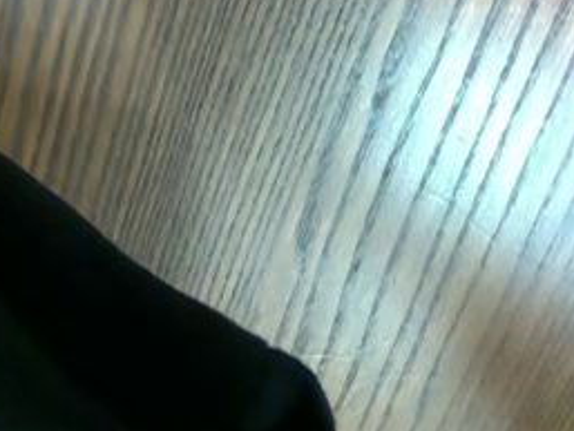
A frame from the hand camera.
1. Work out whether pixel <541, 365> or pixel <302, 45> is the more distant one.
Pixel <541, 365>
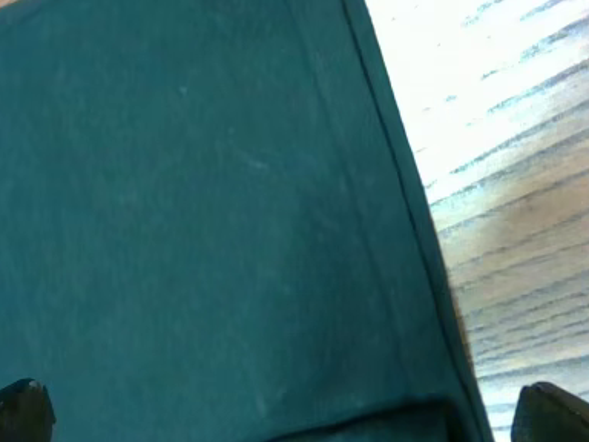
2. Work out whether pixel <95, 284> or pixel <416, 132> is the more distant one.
Pixel <95, 284>
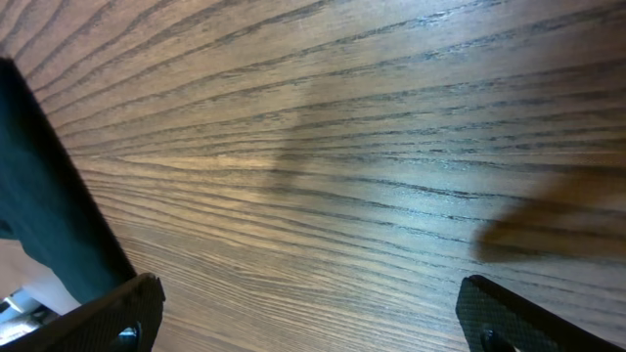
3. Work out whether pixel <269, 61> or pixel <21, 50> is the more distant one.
Pixel <21, 50>
